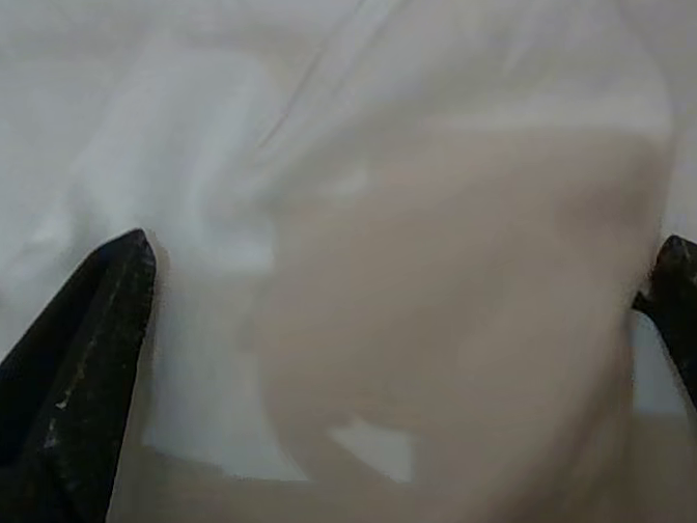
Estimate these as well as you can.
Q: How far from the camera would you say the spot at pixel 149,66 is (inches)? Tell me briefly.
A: The distance between the lens and the spot at pixel 149,66 is 5.8 in.
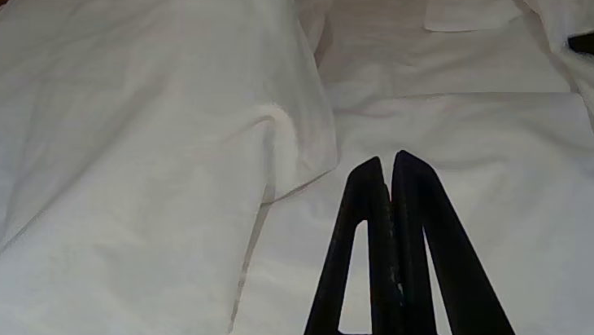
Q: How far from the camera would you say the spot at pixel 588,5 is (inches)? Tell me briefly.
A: The distance between the lens and the spot at pixel 588,5 is 17.9 in.
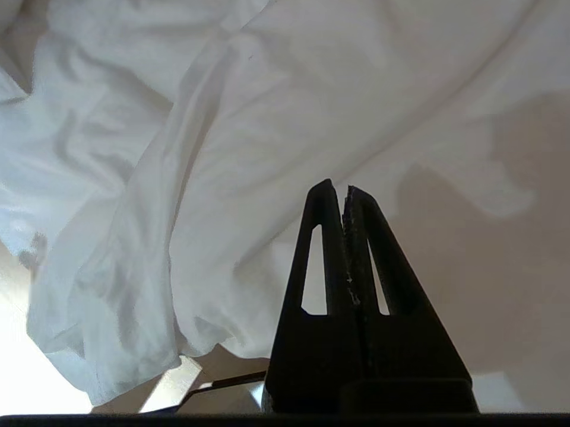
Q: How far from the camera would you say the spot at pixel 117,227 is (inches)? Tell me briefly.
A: The distance between the lens and the spot at pixel 117,227 is 10.8 in.
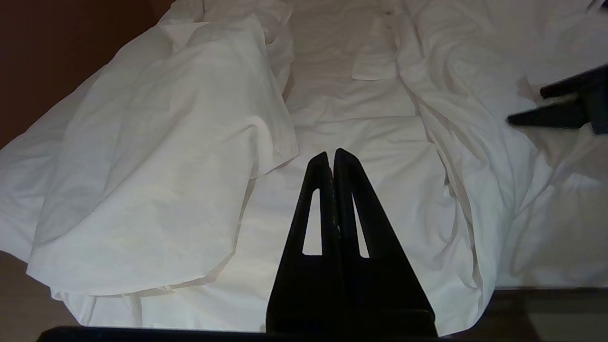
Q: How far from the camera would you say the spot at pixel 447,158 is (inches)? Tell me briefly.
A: The distance between the lens and the spot at pixel 447,158 is 15.0 in.
